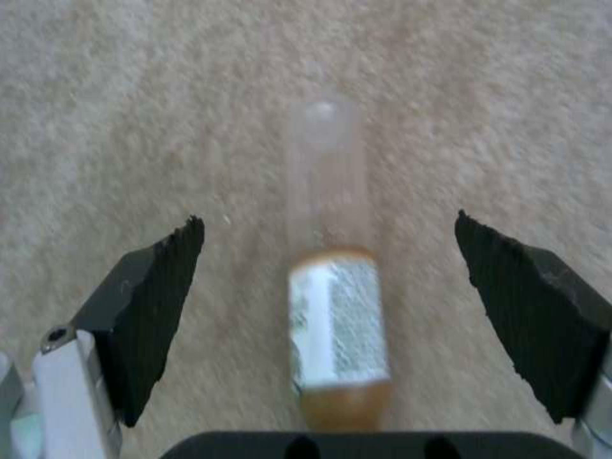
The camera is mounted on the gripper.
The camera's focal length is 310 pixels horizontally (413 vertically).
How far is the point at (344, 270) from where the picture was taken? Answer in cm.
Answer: 15.9
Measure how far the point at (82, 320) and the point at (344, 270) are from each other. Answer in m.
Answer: 0.112
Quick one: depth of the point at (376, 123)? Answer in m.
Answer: 0.239
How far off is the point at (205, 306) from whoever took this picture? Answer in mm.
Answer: 212
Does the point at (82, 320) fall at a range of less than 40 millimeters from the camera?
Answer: no
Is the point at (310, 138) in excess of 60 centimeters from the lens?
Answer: no
